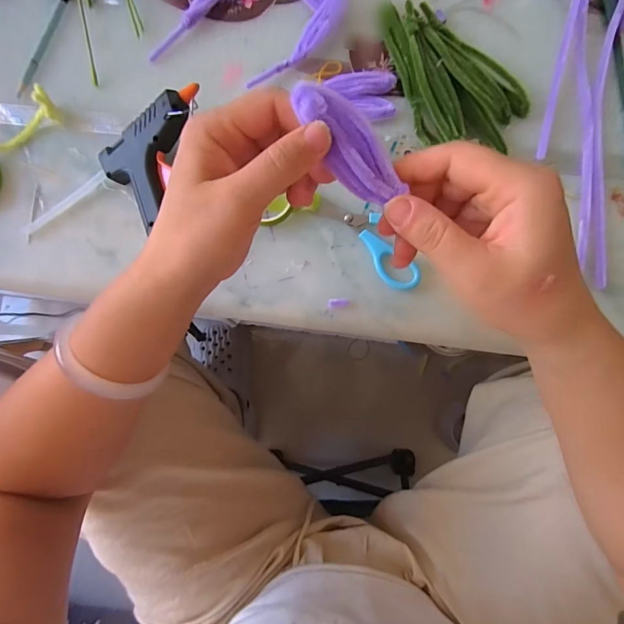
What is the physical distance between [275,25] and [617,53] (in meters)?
0.322

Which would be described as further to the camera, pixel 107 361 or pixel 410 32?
pixel 410 32

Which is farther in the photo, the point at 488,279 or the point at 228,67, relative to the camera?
the point at 228,67

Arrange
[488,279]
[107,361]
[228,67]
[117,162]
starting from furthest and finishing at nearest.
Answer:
[228,67] → [117,162] → [107,361] → [488,279]

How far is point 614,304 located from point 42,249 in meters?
0.516

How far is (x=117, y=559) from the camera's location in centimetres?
34.9

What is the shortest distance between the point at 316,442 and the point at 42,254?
2.004ft

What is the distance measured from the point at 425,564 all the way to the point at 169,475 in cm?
28.6

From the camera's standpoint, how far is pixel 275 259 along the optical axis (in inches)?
13.26

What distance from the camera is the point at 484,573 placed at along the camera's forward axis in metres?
0.360

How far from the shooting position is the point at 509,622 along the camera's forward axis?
343 mm

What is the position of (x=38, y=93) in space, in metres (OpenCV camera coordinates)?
(-0.260, -0.209, 0.340)

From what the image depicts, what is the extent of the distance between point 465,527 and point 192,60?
0.538 m

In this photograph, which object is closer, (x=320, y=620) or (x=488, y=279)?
(x=488, y=279)

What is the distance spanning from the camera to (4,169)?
1.171 feet

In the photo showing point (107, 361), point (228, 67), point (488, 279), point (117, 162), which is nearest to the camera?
point (488, 279)

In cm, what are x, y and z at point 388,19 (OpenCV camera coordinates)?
(7.4, -28.3, 34.8)

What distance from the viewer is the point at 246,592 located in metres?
0.391

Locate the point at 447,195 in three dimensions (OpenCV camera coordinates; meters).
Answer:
(0.074, -0.064, 0.202)

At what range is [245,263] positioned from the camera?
337mm

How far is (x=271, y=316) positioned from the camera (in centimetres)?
33.6

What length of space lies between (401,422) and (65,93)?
0.755 m

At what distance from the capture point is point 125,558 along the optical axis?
34.6 cm
